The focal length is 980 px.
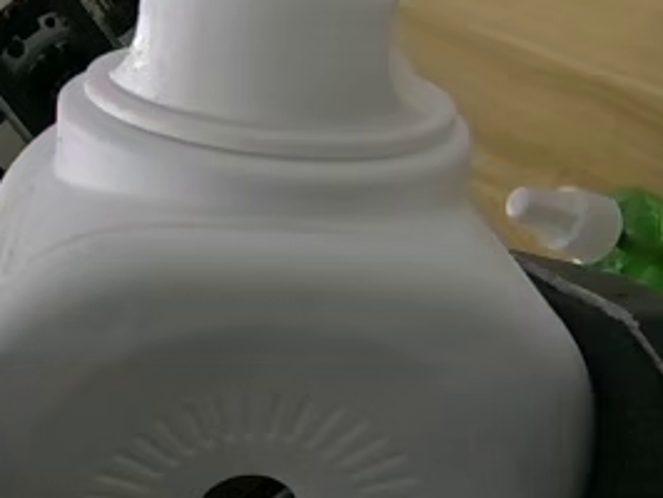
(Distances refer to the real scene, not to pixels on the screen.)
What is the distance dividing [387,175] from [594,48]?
19.13 inches

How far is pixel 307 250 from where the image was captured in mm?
73

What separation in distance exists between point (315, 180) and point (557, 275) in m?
0.032

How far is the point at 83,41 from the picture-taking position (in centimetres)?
19.2

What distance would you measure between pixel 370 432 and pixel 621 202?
0.358 metres

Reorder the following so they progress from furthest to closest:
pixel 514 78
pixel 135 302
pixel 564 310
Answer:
pixel 514 78 → pixel 564 310 → pixel 135 302

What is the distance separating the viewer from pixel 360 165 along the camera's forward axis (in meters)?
0.077

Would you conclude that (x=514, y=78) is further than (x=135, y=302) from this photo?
Yes

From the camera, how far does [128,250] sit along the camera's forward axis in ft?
0.230

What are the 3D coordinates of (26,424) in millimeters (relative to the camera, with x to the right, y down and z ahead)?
(-23, 13, 72)

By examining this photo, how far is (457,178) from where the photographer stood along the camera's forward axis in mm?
84

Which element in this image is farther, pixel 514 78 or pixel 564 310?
pixel 514 78

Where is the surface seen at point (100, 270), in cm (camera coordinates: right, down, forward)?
(-1.7, 0.2, 7.0)

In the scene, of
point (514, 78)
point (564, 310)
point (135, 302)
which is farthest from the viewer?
point (514, 78)

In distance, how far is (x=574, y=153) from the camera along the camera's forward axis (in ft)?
1.725

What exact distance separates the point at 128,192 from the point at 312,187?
15 millimetres

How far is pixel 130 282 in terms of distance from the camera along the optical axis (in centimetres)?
7.0

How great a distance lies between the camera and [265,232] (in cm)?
7.4

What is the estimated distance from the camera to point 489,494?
0.270 feet

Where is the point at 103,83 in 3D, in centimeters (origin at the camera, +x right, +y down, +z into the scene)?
(-2.0, -1.4, 8.2)

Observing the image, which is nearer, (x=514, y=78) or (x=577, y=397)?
(x=577, y=397)
